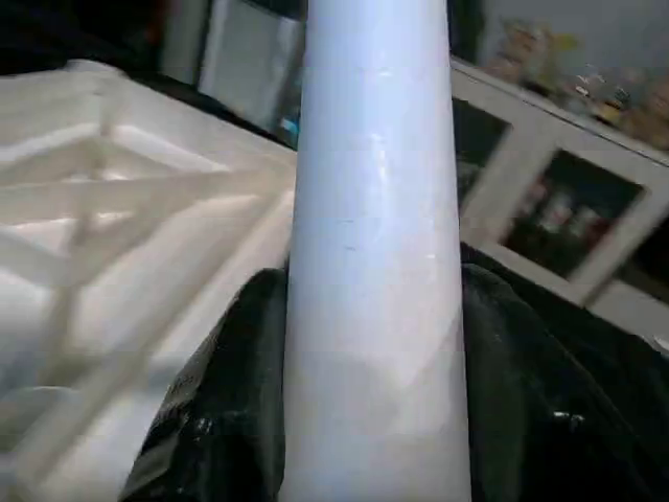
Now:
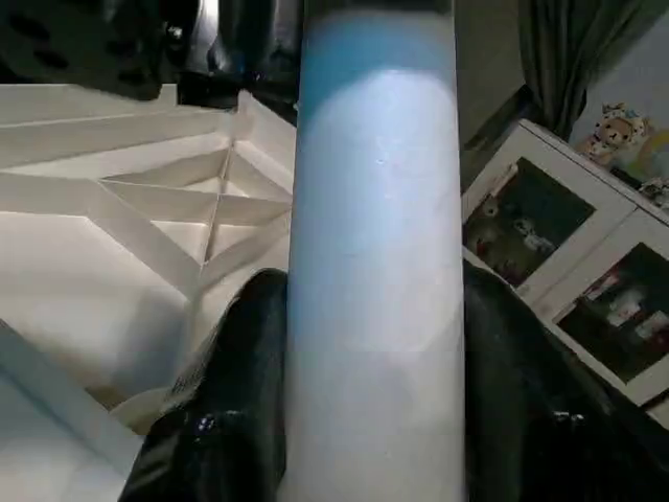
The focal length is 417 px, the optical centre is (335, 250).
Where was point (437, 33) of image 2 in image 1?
out of view
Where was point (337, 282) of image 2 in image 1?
moved
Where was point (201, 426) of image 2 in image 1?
on the gripper
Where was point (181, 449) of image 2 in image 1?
on the gripper
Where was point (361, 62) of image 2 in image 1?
out of view
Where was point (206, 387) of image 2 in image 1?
on the gripper
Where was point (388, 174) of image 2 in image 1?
moved
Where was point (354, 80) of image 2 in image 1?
out of view
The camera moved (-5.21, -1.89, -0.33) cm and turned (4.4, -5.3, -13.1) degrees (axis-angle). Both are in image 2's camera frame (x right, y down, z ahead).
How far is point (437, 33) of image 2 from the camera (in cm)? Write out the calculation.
Match in image 1: out of view, so can't triangulate
Estimated depth ≈ 9.8 cm
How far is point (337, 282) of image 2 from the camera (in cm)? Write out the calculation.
Match in image 1: it moved, so can't triangulate
Estimated depth ≈ 8.3 cm
